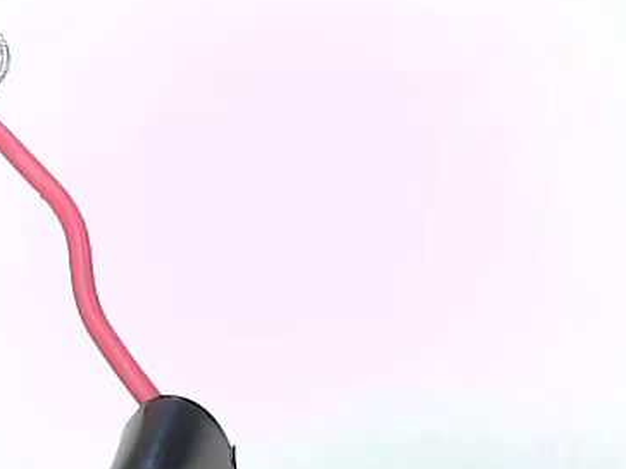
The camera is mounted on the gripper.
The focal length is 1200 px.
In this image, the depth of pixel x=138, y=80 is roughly two hundred seventy-one millimetres.
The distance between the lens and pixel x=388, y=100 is two hundred sixty-six millimetres.
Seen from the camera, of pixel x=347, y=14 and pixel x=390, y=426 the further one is pixel x=347, y=14.
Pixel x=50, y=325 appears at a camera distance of two hundred forty-eight millimetres.
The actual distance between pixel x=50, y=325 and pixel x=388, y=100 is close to ninety millimetres.
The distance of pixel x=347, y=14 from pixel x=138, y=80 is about fifty-one millimetres.
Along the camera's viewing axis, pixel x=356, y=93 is two hundred sixty-seven millimetres out.
